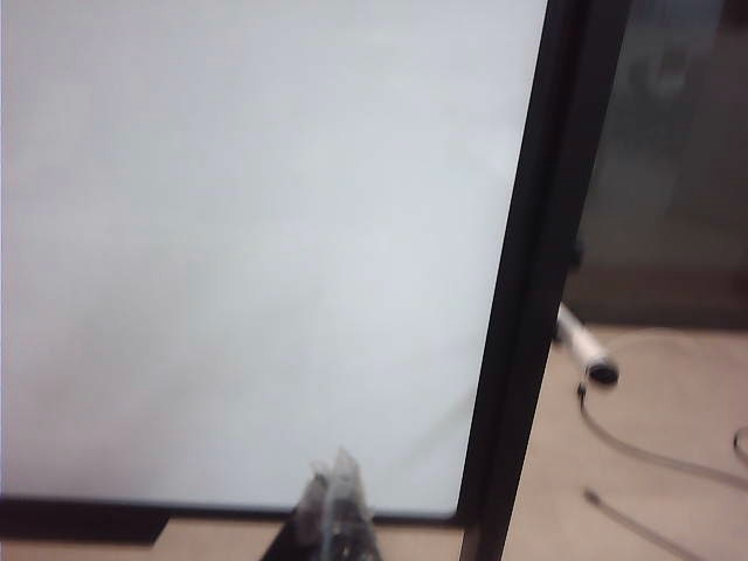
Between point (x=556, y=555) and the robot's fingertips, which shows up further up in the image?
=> the robot's fingertips
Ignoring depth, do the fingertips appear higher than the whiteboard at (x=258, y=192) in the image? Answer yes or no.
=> no
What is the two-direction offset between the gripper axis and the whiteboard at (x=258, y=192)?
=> 2.5 inches left, 1.3 inches down
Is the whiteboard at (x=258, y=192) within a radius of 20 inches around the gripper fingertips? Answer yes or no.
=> yes
